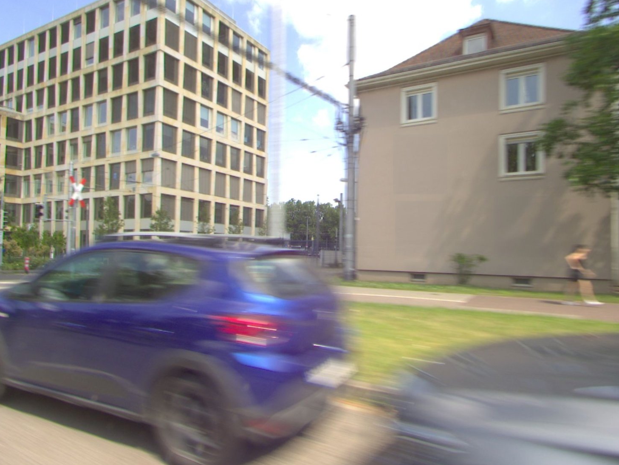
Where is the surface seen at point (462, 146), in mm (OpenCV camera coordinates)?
(7203, -3892, 19722)

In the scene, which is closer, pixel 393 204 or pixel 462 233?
pixel 462 233

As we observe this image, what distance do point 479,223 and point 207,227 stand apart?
32042mm

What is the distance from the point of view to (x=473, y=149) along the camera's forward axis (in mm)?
19475

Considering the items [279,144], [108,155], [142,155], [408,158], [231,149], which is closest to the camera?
[279,144]

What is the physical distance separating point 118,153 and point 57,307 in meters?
50.3

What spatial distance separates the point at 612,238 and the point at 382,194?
9.89 m

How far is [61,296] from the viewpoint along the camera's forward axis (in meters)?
3.81

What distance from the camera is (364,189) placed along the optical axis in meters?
22.1

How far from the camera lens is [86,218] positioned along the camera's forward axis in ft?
167

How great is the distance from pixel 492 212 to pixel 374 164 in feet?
20.5

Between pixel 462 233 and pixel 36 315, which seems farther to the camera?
pixel 462 233

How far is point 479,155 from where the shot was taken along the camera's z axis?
19343 millimetres

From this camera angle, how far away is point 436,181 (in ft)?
66.5

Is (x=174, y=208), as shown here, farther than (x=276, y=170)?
Yes

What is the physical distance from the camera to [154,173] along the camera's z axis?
4479 cm

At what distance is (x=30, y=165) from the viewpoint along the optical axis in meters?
58.0

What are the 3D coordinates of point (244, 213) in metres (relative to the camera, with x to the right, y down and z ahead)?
(-8.96, -2.49, 57.95)

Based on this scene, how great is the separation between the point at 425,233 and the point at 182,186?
34.1 meters

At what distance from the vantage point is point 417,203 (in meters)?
20.7

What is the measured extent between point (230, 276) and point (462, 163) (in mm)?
18853

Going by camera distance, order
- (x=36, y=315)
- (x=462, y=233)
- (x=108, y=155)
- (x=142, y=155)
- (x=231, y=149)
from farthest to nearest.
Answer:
(x=231, y=149) → (x=108, y=155) → (x=142, y=155) → (x=462, y=233) → (x=36, y=315)

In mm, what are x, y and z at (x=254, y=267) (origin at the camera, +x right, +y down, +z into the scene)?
(-393, 241, 2986)
